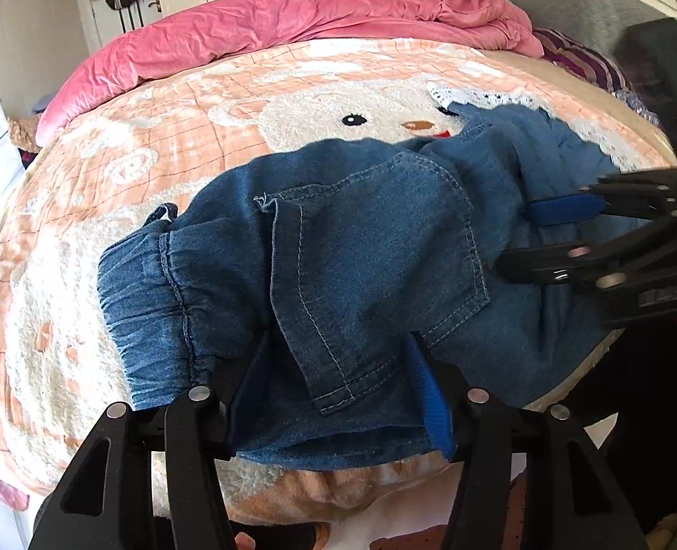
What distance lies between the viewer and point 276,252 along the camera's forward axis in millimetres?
107

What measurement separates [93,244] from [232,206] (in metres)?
0.148

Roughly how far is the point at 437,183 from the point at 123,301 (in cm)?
14.8

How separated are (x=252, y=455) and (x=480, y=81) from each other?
0.553 meters

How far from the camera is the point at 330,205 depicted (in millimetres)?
127

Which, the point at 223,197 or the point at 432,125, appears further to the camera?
the point at 432,125

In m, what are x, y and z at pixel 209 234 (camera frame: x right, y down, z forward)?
(-0.046, -0.014, 0.098)

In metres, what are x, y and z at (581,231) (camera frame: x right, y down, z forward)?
(0.165, -0.028, 0.149)

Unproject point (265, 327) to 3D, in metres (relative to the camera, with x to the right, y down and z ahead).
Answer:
(-0.026, 0.019, 0.104)

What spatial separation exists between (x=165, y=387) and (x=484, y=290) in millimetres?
137

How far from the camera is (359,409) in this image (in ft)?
0.320

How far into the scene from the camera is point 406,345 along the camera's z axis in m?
0.108

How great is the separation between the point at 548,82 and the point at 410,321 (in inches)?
29.75

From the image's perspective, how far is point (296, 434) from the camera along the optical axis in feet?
0.293

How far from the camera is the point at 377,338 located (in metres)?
0.109

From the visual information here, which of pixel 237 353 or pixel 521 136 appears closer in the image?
pixel 237 353

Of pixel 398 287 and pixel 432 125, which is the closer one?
pixel 398 287

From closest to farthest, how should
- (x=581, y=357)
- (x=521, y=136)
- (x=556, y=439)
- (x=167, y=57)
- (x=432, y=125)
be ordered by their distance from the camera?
(x=556, y=439)
(x=581, y=357)
(x=521, y=136)
(x=432, y=125)
(x=167, y=57)

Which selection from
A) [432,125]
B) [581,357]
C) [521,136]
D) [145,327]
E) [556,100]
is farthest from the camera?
[556,100]

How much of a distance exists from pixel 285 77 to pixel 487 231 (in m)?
0.394

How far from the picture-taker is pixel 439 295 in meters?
0.122

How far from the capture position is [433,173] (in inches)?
5.49

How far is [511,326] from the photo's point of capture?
0.117m
